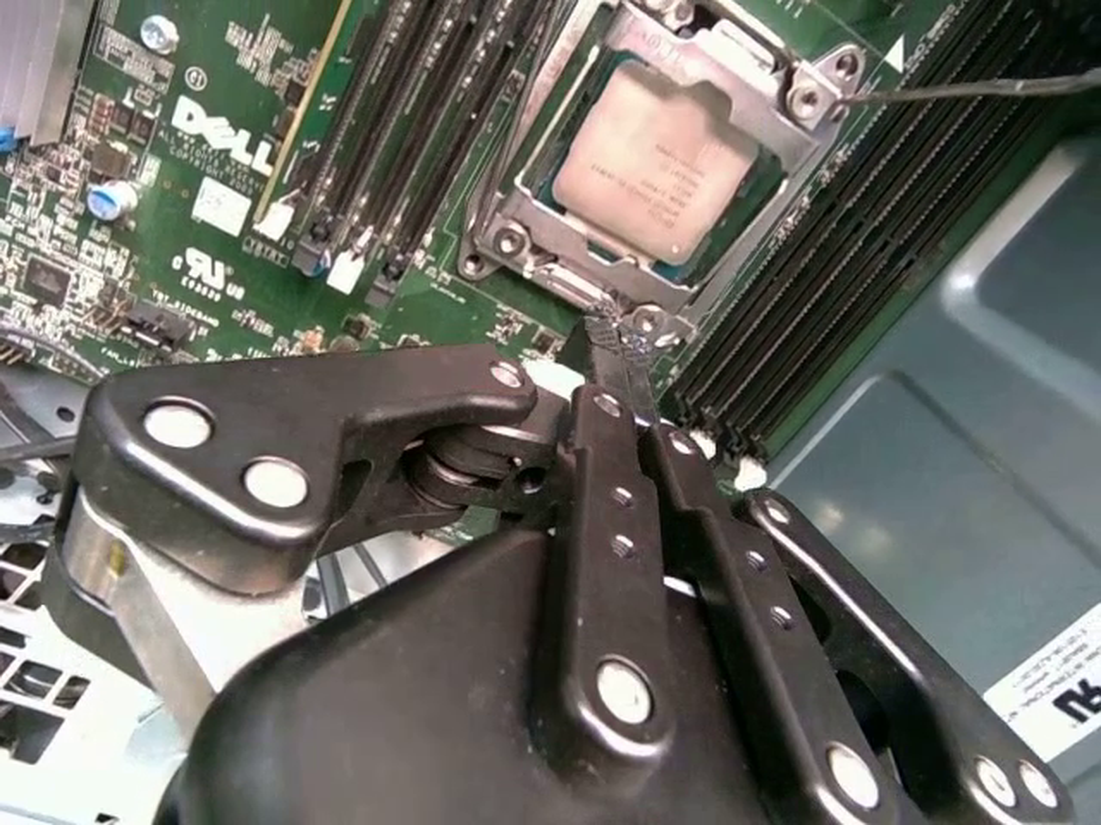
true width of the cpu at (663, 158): 4.3 cm
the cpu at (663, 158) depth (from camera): 17.4 cm
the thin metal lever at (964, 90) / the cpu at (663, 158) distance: 6.6 cm
